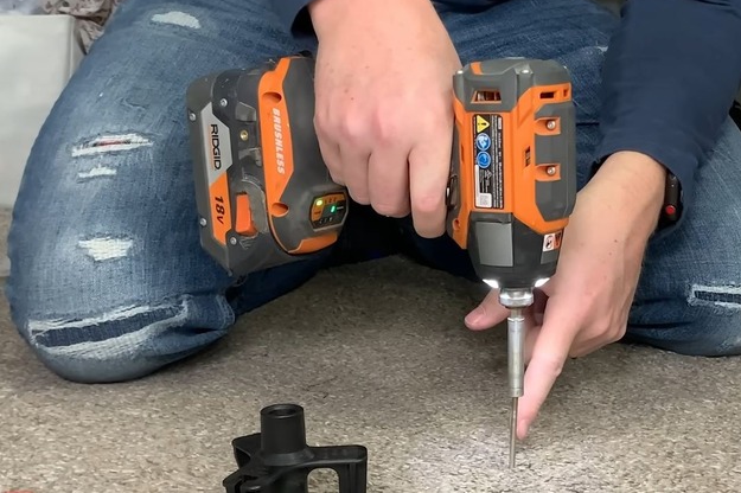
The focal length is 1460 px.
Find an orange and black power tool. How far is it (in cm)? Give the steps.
Location: (311, 206)
Endpoints: (193, 160), (574, 189)
Apparent size = √((574 − 193)² + (189 − 160)²) = 382 px
Actual size ≈ 24.8 cm
Depth = focal length × actual size ÷ apparent size = 1460 × 24.8 ÷ 382 = 94.8 cm
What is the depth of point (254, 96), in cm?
100.5
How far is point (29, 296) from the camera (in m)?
1.108
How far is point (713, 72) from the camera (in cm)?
111.6
